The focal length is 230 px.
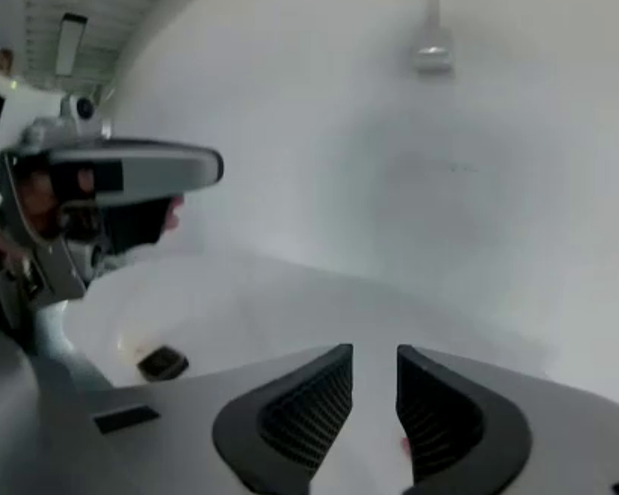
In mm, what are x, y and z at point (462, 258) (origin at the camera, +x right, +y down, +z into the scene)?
(344, 29, 441)

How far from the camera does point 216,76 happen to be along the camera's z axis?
2.723 ft

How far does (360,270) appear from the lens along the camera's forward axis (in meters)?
0.614

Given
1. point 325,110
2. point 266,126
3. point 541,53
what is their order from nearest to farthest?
1. point 541,53
2. point 325,110
3. point 266,126

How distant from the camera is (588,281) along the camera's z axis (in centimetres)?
26.3

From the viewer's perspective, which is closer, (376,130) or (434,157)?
(434,157)

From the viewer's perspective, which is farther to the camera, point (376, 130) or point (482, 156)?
point (376, 130)

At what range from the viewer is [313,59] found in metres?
0.553

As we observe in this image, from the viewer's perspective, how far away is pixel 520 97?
11.18 inches

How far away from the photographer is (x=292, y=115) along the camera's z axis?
0.636 meters

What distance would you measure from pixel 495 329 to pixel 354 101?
683mm

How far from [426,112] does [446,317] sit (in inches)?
18.66

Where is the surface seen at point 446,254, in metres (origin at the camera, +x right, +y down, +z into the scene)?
(0.312, 0.018, 0.463)

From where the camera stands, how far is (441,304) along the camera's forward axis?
1.606ft

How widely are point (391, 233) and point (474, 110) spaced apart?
34.5 cm

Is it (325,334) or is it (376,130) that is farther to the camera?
(376,130)

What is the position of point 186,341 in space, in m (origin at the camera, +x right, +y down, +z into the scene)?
(-0.240, 0.175, 0.422)

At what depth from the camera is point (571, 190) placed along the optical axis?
10.26 inches

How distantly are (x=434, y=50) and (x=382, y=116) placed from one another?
7.51 inches

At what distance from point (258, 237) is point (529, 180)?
816 millimetres

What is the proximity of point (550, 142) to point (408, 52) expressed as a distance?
0.387 metres

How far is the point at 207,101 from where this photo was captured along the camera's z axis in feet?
2.920

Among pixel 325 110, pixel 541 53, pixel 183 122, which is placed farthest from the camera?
pixel 183 122
